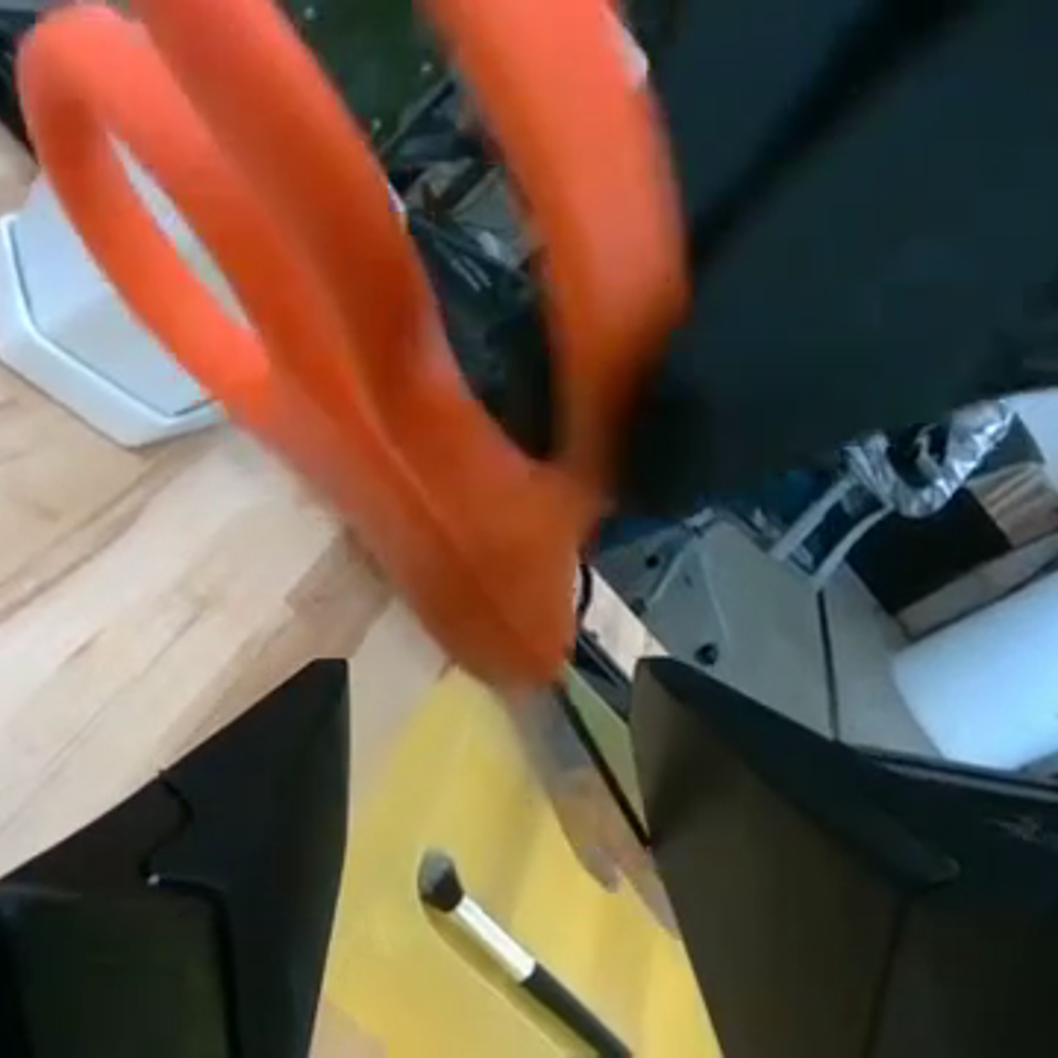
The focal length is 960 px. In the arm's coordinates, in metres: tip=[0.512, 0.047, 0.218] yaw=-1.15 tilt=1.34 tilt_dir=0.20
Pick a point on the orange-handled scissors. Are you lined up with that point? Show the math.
Orange-handled scissors: at (480, 548)
Going straight down, the gripper lands at: (505, 704)
Error right in the picture ≈ -0.030 m
Error up in the picture ≈ -0.021 m, after correcting for the viewing angle (in raw pixels, the point is above the landing spot)
Picture right, in the arm's axes = (cos(yaw), sin(yaw)) = (cos(-1.15), sin(-1.15)) = (0.408, -0.913)
Picture up, in the arm's axes = (-sin(yaw), cos(yaw)) = (0.913, 0.408)
Move = error right * picture right + error up * picture up = -0.030 * (0.408, -0.913) + (-0.021) * (0.913, 0.408) = (-0.031, 0.019) m
New position = tip + move = (0.512, 0.047) + (-0.031, 0.019) = (0.481, 0.066) m
Length of the move = sqrt((-0.031)^2 + 0.019^2) = 0.036 m
Lined up (within 0.02 m)? 0.036 >= 0.02, so no
